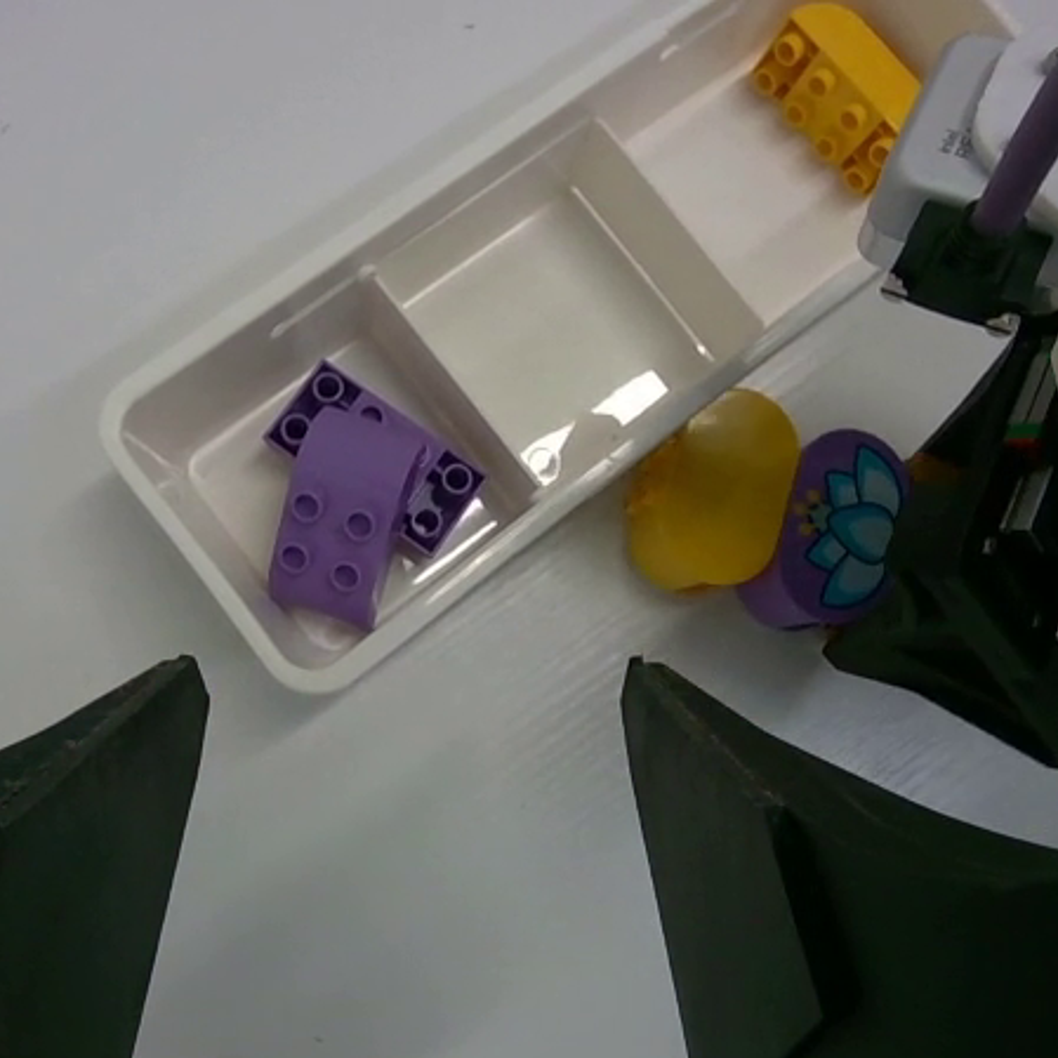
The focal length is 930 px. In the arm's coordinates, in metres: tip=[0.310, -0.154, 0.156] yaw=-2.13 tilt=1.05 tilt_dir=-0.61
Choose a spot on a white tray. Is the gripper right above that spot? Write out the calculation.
White tray: at (592, 260)
Spot straight below the gripper: (392, 709)
Gap right in the picture ≈ 0.068 m
Gap up in the picture ≈ 0.150 m
Picture right, in the arm's axes = (cos(yaw), sin(yaw)) = (cos(-2.13), sin(-2.13)) = (-0.531, -0.848)
Picture up, in the arm's axes = (-sin(yaw), cos(yaw)) = (0.848, -0.531)
Move = gap right × picture right + gap up × picture up = 0.068 × (-0.531, -0.848) + 0.150 × (0.848, -0.531) = (0.091, -0.137) m
Target = tip + move = (0.310, -0.154) + (0.091, -0.137) = (0.401, -0.291) m
Distance to move = √(0.091² + (-0.137)²) = 0.164 m
Lined up (within 0.02 m)? 0.164 ≥ 0.02, so no
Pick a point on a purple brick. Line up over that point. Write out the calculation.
Purple brick: at (356, 465)
Spot straight below the gripper: (392, 709)
Gap right in the picture ≈ -0.010 m
Gap up in the picture ≈ 0.066 m
Picture right, in the arm's axes = (cos(yaw), sin(yaw)) = (cos(-2.13), sin(-2.13)) = (-0.531, -0.848)
Picture up, in the arm's axes = (-sin(yaw), cos(yaw)) = (0.848, -0.531)
Move = gap right × picture right + gap up × picture up = -0.010 × (-0.531, -0.848) + 0.066 × (0.848, -0.531) = (0.061, -0.027) m
Target = tip + move = (0.310, -0.154) + (0.061, -0.027) = (0.371, -0.181) m
Distance to move = √(0.061² + (-0.027)²) = 0.067 m
Lined up before the move (within 0.02 m)? 0.067 ≥ 0.02, so no
